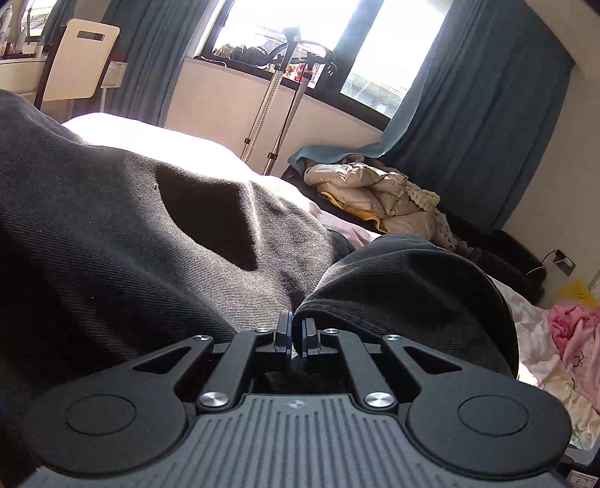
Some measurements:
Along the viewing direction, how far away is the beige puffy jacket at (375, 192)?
~1.18 metres.
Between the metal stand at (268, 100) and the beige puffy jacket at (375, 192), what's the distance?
~0.62 metres.
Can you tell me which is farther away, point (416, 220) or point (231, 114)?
Point (231, 114).
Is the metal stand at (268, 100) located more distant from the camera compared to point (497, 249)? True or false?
False.
